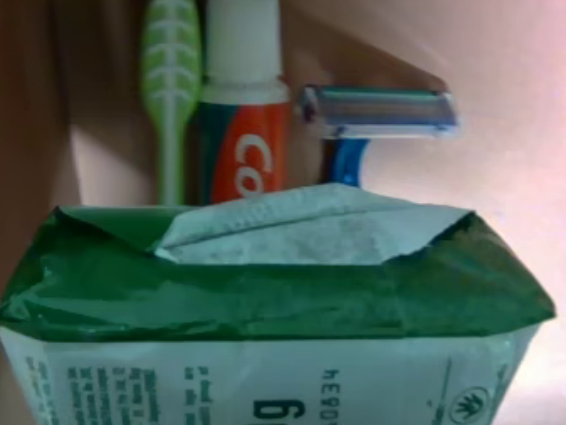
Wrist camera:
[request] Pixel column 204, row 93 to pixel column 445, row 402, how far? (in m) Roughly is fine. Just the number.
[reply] 0.09
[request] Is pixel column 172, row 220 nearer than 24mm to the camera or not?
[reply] No
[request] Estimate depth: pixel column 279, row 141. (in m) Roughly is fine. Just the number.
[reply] 0.12
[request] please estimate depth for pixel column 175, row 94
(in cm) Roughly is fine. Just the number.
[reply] 12
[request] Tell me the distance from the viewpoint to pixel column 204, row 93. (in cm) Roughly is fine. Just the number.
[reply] 12
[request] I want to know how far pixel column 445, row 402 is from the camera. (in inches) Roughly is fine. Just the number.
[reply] 2
